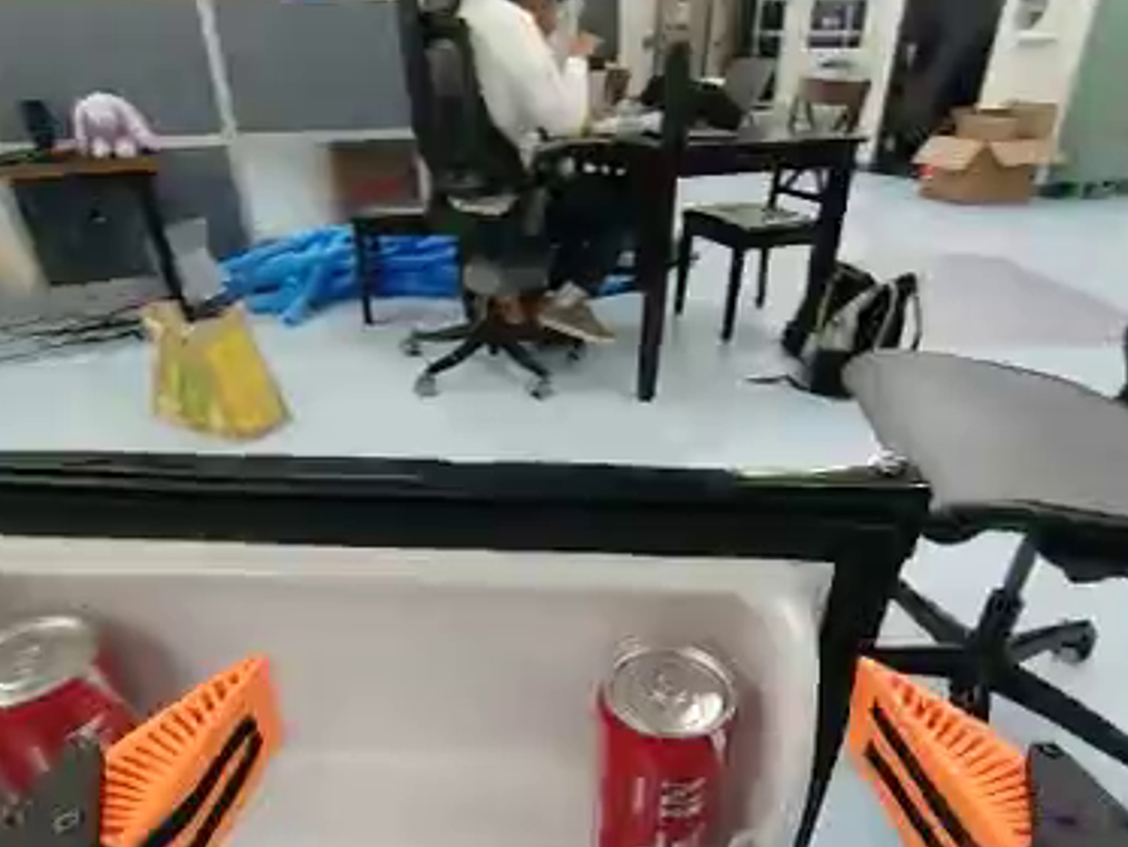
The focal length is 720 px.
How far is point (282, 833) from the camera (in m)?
0.340
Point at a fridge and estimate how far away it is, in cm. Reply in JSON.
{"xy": [436, 612], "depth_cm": 31.6}
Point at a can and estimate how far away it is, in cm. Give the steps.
Location: (666, 703)
Edge pixels: (602, 751), (722, 754)
Size in pixels = √((722 − 602)² + (754 − 751)²) = 120 px
Physical size ≈ 4.8 cm
Distance = focal length × physical size / size in pixels = 720 × 4.8 / 120 = 28.8 cm
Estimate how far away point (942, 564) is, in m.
1.643
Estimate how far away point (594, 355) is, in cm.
275.8
